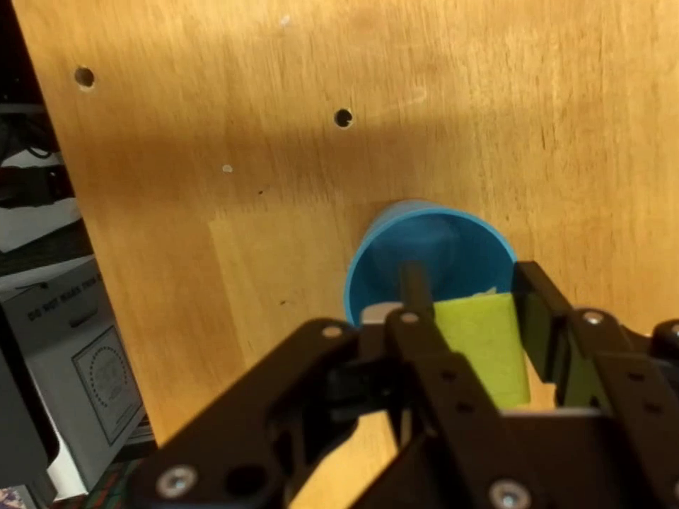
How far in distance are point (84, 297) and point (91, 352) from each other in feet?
0.34

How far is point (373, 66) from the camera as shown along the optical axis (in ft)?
0.90

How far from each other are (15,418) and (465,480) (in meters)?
0.36

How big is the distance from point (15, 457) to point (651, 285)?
0.41 m

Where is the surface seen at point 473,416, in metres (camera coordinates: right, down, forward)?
(0.022, 0.027, 0.083)

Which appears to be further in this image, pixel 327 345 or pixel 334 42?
pixel 334 42

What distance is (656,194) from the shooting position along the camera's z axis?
280 mm

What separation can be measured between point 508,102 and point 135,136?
19.9cm

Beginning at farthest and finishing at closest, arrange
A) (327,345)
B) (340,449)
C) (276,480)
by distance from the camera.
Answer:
(340,449)
(327,345)
(276,480)

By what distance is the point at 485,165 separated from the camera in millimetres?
282

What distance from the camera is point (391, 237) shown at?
29.0 centimetres

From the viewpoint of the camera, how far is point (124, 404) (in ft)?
3.34

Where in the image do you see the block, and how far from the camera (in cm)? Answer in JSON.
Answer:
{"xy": [484, 343], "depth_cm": 15.1}

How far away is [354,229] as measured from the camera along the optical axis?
293 millimetres

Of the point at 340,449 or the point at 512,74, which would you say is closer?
the point at 512,74

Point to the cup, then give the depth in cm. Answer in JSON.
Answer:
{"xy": [433, 244], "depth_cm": 28.8}

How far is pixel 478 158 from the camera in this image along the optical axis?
0.28 metres

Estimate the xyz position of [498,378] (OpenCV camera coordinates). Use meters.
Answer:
(0.047, 0.036, 0.149)

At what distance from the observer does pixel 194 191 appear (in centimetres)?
29.0
